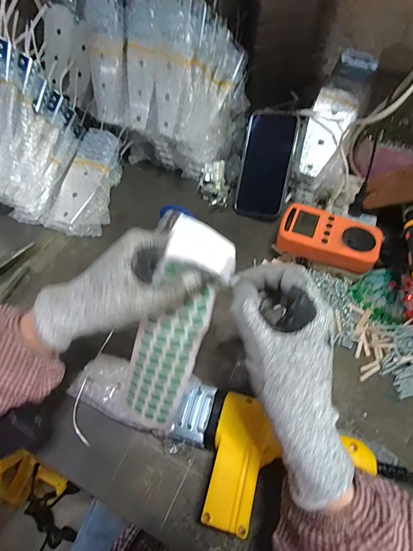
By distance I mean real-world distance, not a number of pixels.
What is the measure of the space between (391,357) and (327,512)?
247 millimetres

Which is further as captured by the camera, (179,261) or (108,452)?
(108,452)

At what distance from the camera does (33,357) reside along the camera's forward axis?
26.7 cm

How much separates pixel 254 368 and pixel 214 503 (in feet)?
0.513

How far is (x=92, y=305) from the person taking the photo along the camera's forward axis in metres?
0.261

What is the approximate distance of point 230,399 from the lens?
34.5 centimetres

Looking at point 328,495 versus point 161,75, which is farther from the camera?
point 161,75

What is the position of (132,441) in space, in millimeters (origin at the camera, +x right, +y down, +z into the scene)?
(-82, 183, 363)

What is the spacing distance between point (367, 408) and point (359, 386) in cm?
2.5

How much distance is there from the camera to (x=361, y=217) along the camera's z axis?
486 millimetres

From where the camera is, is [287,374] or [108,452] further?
[108,452]

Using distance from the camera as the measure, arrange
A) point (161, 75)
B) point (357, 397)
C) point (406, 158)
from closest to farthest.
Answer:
point (357, 397) → point (161, 75) → point (406, 158)

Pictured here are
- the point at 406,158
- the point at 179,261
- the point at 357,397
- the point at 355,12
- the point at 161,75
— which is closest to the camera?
the point at 179,261

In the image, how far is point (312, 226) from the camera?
1.425 feet

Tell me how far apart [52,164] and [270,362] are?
45.9 centimetres

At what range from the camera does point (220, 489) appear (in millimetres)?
303

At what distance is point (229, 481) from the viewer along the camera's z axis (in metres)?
0.306

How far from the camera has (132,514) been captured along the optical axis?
33.2cm

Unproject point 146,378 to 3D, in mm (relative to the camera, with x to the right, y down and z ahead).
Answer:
(-59, 100, 319)

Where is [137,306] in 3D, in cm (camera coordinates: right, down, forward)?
(-5.4, 2.4, 25.5)

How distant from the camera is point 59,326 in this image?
262 mm

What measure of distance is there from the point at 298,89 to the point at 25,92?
469 mm

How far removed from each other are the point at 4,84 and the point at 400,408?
2.039 ft
